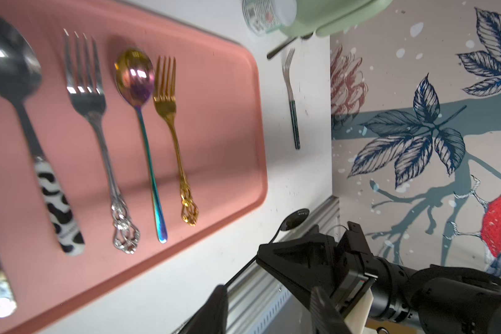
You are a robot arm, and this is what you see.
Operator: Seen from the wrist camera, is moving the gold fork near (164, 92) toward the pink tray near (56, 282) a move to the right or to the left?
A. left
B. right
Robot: A
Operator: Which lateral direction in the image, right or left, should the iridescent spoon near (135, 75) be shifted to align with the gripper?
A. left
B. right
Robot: B
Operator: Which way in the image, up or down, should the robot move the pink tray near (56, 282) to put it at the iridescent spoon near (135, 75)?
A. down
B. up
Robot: B
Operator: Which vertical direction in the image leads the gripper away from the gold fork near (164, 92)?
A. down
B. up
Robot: A
